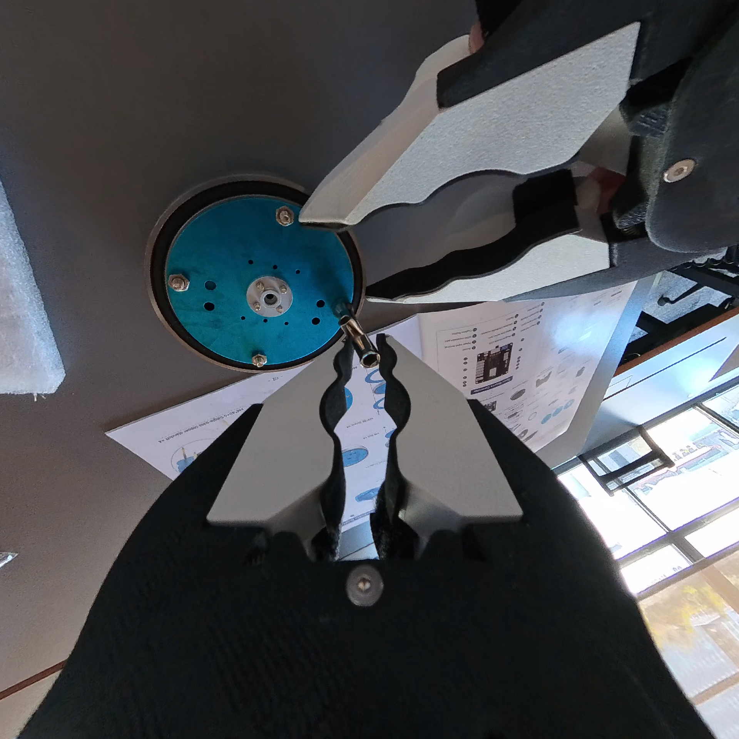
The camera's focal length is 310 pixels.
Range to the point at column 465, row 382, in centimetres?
26.1

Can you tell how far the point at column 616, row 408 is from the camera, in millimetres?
1566

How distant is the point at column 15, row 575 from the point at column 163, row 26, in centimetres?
37.5

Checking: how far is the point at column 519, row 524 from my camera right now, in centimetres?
6.3

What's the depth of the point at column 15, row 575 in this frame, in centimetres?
24.4

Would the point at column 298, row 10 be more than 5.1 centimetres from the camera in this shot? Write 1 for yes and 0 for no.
1

